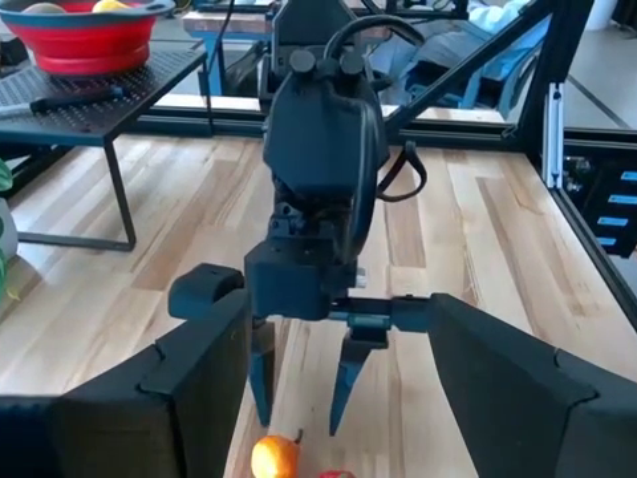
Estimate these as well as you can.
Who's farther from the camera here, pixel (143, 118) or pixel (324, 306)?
pixel (143, 118)
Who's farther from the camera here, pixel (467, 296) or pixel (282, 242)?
pixel (467, 296)
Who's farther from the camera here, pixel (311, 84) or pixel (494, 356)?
pixel (311, 84)
